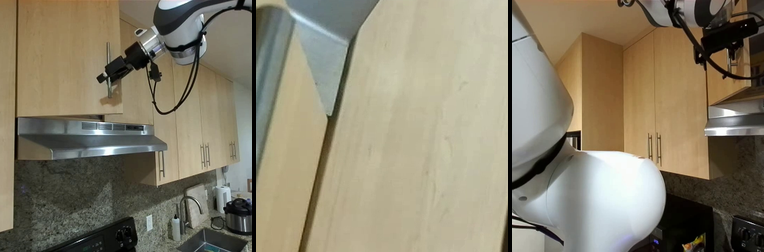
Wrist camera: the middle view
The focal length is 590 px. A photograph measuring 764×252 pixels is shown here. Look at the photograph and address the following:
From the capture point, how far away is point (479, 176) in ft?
2.005

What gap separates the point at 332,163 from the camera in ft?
1.554

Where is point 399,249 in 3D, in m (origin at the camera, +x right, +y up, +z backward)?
(0.014, -0.108, -0.528)

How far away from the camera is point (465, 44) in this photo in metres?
0.595

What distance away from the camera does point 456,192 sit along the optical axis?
1.924ft

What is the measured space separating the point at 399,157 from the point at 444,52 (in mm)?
113

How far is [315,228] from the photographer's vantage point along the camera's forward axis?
0.460 m

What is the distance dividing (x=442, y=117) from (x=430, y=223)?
9.8cm

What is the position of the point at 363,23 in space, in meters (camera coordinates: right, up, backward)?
(-0.017, 0.084, -0.502)

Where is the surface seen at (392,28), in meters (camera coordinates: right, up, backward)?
(0.007, 0.083, -0.526)

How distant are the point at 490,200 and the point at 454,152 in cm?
7.6

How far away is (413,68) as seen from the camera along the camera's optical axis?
544 millimetres

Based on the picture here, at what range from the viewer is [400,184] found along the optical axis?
1.739 ft

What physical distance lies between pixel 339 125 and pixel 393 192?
0.084 m

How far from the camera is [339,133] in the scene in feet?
1.572

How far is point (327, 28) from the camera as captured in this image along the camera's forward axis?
1.542 ft
